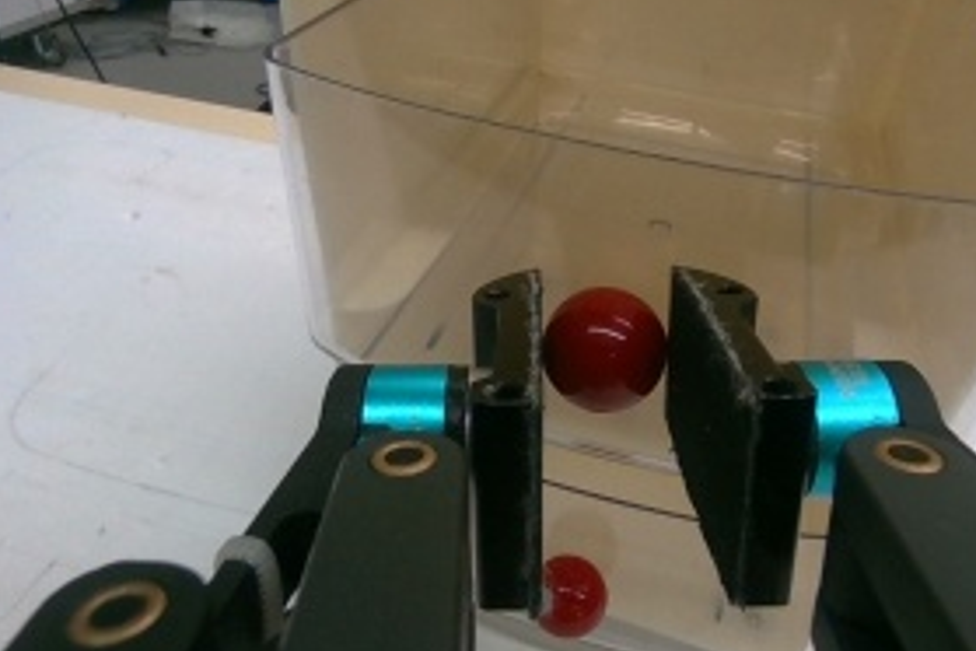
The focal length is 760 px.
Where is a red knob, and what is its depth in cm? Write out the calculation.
Pixel: (603, 348)
Endpoints: (605, 288), (605, 411)
Apparent size = 411 − 288 = 123 px
Actual size ≈ 1.9 cm
Distance = focal length × actual size ÷ apparent size = 760 × 1.9 ÷ 123 = 11.7 cm
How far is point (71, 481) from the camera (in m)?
0.245
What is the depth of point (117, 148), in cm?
42.4
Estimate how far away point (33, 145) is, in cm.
42.4
